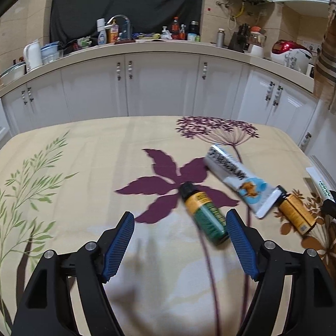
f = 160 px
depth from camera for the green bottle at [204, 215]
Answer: 134 mm.
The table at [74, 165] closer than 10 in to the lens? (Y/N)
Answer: Y.
